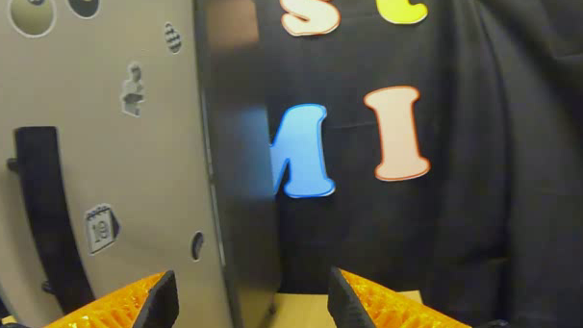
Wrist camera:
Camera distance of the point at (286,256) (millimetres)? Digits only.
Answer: 922
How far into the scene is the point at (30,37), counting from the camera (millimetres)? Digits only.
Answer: 160
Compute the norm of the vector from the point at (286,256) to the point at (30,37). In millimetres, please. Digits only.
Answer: 905
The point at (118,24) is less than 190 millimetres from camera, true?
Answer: no
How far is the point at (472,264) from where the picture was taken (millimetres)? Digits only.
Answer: 780
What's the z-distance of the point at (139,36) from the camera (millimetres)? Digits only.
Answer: 287
